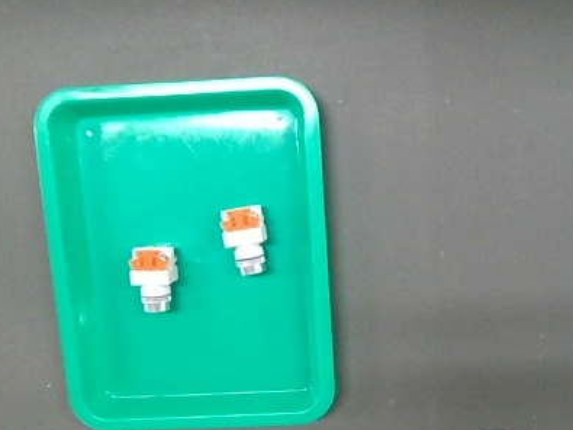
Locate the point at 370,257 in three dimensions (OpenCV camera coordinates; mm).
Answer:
(84, 43, 550)

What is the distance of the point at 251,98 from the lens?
540 mm

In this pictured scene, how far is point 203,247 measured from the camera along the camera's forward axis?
57.2 cm

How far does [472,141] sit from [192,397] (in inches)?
15.00

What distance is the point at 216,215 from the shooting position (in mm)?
568

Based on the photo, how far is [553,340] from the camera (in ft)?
1.74

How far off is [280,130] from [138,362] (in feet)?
0.91

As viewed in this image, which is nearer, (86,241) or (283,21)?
(283,21)

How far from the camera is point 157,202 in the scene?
1.888 feet

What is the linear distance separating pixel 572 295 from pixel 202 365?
0.38m

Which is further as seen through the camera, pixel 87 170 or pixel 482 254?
pixel 87 170

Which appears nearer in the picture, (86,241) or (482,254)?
(482,254)

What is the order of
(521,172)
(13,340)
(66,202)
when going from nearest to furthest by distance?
(521,172)
(66,202)
(13,340)

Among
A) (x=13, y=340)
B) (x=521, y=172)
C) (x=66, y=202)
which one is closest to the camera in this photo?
(x=521, y=172)

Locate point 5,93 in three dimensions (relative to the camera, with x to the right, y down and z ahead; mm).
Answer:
(-269, -115, 587)

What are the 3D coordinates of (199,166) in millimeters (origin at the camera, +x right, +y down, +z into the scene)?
(-83, -46, 567)

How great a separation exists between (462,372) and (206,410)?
10.28 inches

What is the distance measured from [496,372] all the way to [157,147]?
406mm

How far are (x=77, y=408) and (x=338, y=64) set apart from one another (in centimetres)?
42.4

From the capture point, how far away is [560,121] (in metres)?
0.52

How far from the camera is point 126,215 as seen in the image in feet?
1.91

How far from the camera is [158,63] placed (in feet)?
1.85

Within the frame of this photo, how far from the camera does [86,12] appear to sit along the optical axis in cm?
57.0
